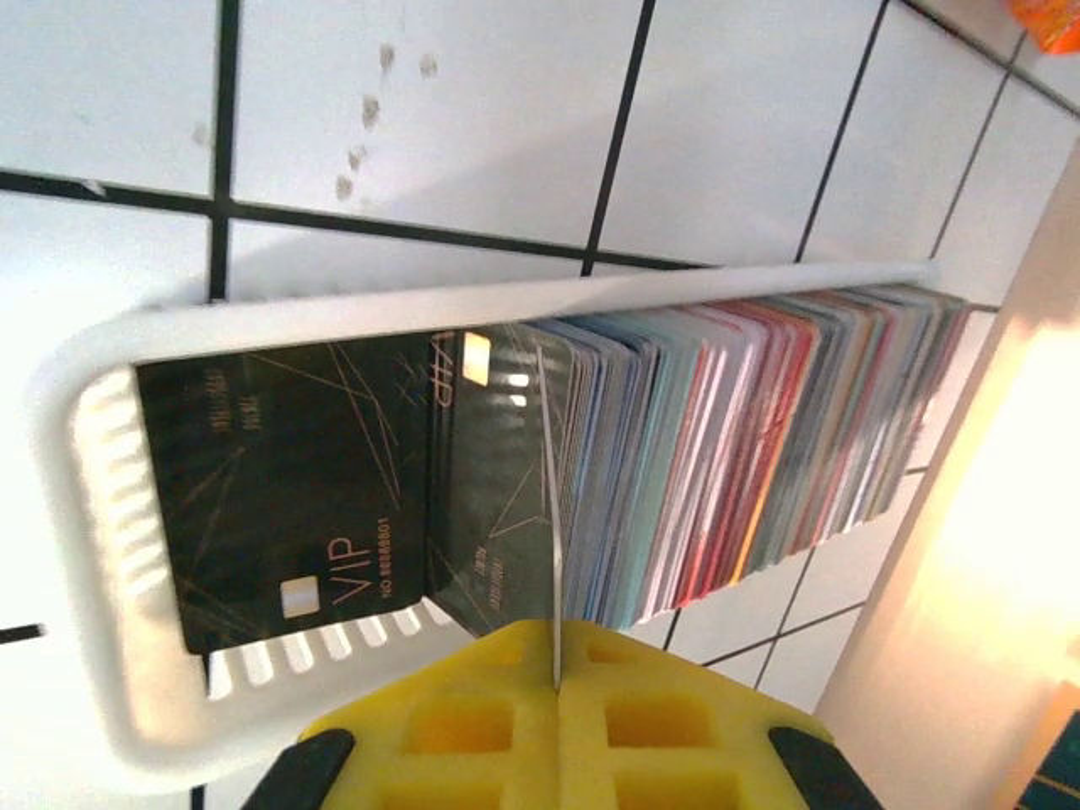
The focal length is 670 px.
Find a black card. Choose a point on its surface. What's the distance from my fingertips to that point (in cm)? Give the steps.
Where the fingertips would meet: at (554, 658), depth ~ 9.3 cm
Black card: at (291, 451), depth ~ 15.3 cm
Forward = object depth - fingertip depth = 15.3 - 9.3 = 6.0 cm
Right of the fingertips ~ -5.9 cm
Down from the fingertips ~ -2.5 cm
Total distance = sqrt(forward**2 + right**2 + down**2) = sqrt(6.0**2 + (-5.9)**2 + (-2.5)**2) = 8.8 cm
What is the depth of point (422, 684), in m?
0.072
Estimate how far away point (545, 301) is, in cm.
14.4
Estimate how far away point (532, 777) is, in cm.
5.6
